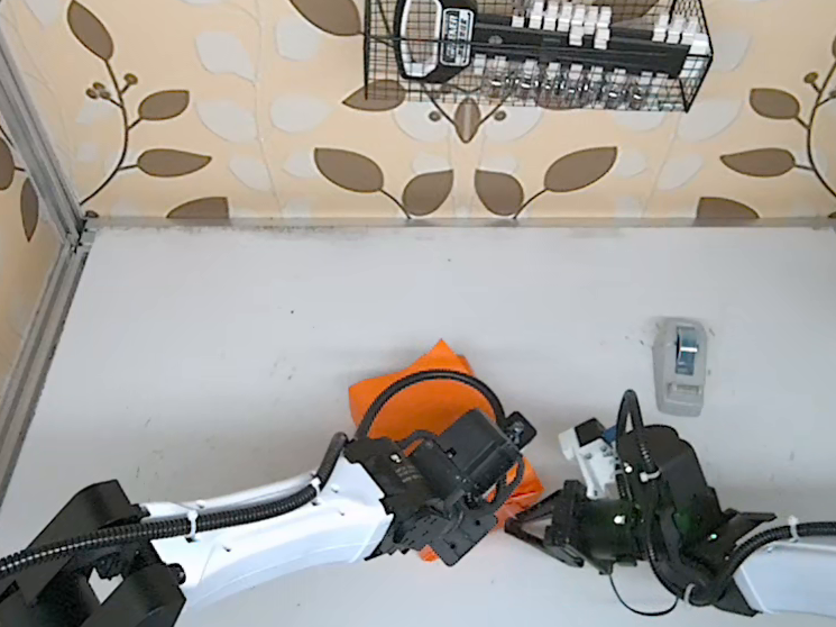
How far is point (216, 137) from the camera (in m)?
1.145
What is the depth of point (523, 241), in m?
1.231
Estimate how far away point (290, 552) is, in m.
0.529
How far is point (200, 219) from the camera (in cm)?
125.3
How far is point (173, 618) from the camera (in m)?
0.440
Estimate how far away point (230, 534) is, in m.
0.502
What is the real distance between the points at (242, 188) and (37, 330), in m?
0.352
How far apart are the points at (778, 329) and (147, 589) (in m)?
0.928
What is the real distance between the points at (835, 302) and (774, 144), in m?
0.235
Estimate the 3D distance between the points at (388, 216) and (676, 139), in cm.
42.8
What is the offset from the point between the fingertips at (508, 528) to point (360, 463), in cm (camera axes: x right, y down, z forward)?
-14.1, -12.0, -26.7
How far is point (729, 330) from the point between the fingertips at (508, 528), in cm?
44.1
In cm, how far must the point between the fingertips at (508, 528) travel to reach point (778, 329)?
49.6
